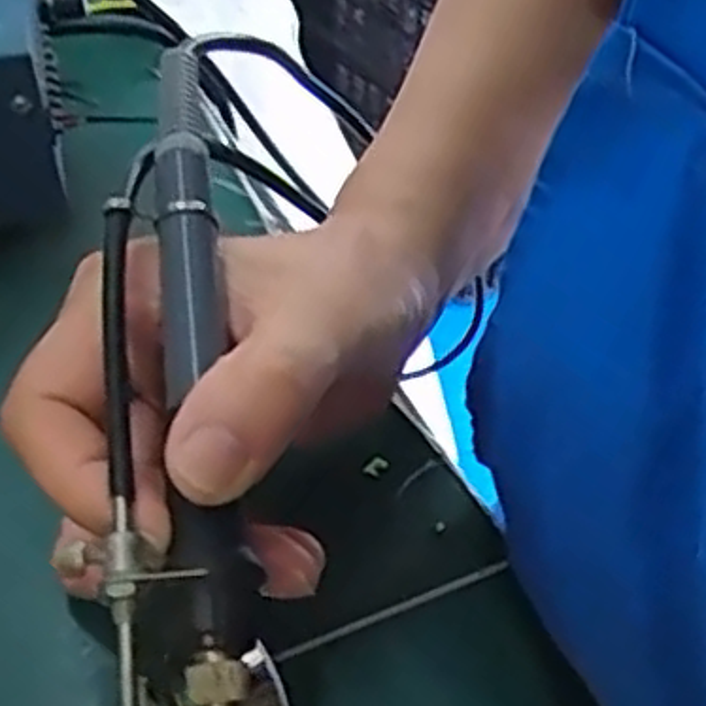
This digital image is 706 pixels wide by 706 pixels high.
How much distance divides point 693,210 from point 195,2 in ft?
2.132

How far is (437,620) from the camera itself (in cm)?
29.5

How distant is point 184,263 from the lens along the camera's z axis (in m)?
0.258

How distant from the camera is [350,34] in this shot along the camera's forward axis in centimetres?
133.3

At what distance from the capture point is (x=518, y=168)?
13.69 inches

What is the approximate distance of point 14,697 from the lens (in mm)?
285

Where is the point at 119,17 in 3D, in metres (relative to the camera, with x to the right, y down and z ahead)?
(-0.092, -0.131, 0.461)

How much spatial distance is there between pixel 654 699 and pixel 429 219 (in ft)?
0.496

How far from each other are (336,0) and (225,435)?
116.7cm

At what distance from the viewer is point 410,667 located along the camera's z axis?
0.286m

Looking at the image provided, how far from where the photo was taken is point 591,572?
0.228 metres

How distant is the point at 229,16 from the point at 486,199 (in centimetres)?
51.8

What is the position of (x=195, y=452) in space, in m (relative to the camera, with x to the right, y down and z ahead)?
(-0.031, 0.020, 0.223)

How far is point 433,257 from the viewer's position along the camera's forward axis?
1.012ft

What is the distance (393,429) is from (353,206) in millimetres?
69

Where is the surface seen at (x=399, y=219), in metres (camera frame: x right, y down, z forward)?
(0.013, -0.035, 0.308)

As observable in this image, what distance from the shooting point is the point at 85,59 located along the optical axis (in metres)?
0.451

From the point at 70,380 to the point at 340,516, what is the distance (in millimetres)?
109

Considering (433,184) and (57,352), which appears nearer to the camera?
(57,352)
